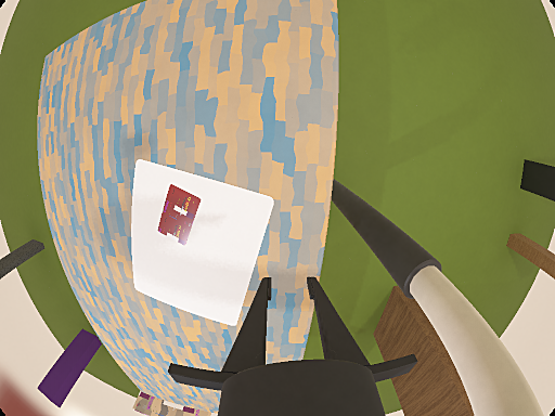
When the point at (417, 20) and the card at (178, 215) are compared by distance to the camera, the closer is the card at (178, 215).
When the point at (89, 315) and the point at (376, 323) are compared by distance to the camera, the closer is the point at (89, 315).
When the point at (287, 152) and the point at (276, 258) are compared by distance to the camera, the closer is the point at (287, 152).
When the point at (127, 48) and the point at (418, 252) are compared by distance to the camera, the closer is the point at (127, 48).
